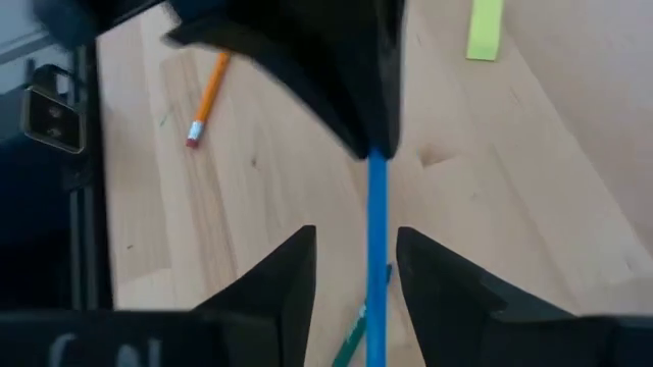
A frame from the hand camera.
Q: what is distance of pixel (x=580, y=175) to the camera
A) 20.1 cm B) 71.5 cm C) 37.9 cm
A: A
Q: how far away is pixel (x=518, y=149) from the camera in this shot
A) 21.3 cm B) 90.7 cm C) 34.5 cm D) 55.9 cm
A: A
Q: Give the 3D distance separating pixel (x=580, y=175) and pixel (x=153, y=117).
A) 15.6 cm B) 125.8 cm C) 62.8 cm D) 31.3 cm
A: D
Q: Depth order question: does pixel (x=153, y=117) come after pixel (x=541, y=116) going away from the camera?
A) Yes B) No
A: A
